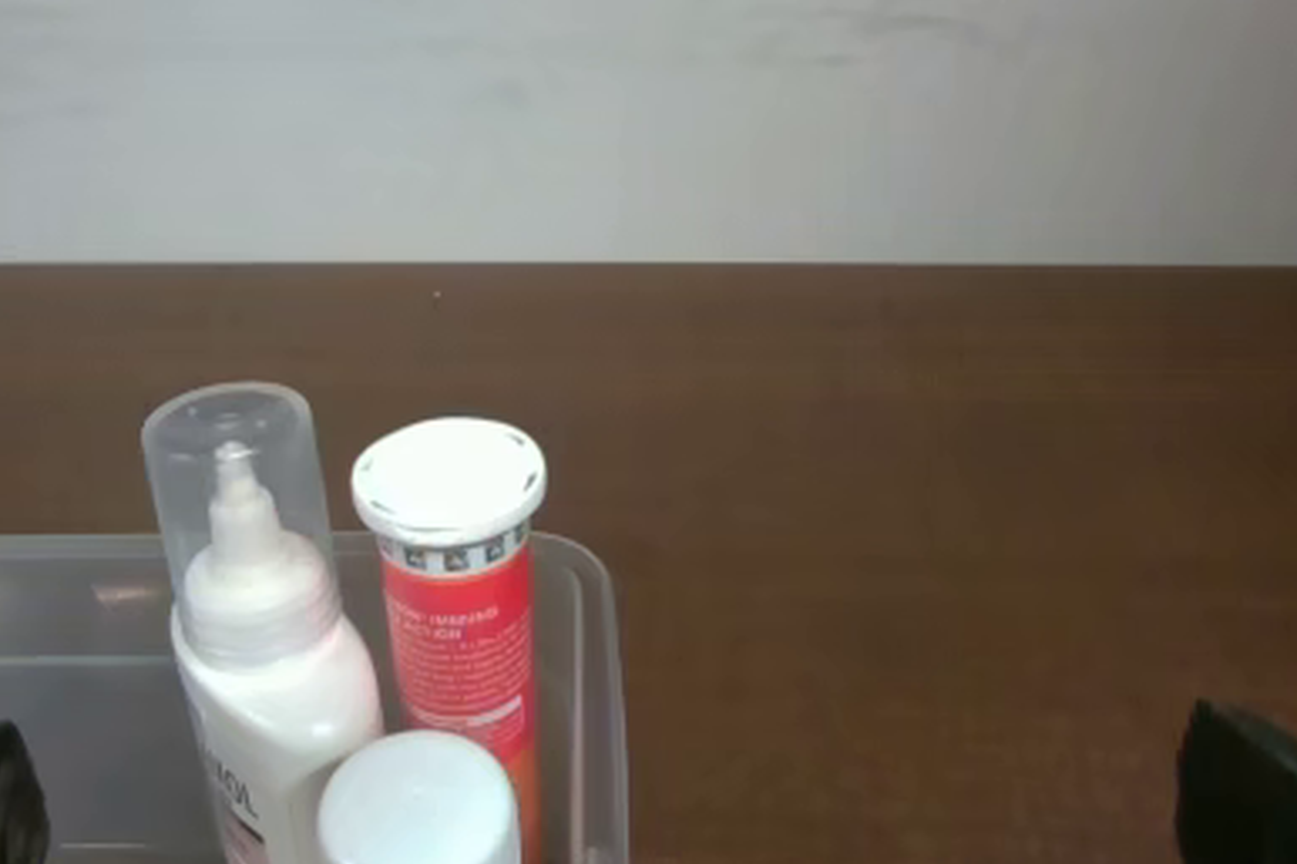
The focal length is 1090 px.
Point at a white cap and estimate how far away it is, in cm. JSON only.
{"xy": [421, 835], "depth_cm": 15.8}
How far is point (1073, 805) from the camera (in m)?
0.296
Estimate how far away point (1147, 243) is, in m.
0.622
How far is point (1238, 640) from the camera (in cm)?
35.1
